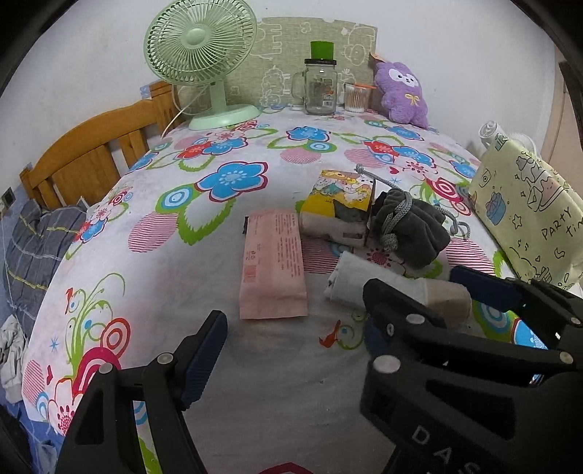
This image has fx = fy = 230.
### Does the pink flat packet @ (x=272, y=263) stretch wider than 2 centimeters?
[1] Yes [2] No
[1] Yes

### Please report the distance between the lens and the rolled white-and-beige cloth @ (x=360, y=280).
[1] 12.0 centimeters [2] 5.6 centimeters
[1] 12.0 centimeters

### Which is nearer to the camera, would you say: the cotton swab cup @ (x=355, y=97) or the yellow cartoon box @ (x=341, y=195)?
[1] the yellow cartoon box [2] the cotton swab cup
[1] the yellow cartoon box

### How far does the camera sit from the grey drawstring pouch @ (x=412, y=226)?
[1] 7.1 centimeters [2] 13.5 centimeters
[2] 13.5 centimeters

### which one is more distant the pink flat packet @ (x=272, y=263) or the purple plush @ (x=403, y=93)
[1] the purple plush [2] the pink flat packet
[1] the purple plush

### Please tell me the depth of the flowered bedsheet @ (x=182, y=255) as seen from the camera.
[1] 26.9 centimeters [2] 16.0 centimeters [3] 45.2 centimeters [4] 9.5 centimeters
[2] 16.0 centimeters

